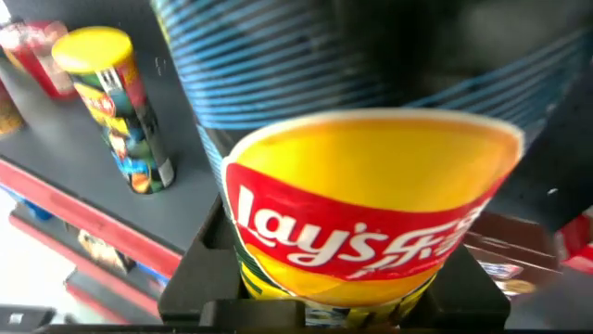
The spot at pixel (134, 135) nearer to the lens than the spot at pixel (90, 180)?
yes
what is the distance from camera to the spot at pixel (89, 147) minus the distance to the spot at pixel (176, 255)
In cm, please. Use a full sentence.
The offset in depth of the spot at pixel (89, 147) relative to the spot at pixel (176, 255) is 11.5 cm.
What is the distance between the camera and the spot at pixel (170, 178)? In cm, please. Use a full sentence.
Along the camera's viewing axis, the spot at pixel (170, 178) is 45.1 cm out.
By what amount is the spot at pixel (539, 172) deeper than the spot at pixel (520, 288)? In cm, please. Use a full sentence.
Compared with the spot at pixel (520, 288), the spot at pixel (539, 172) is farther from the lens by 15.7 cm.
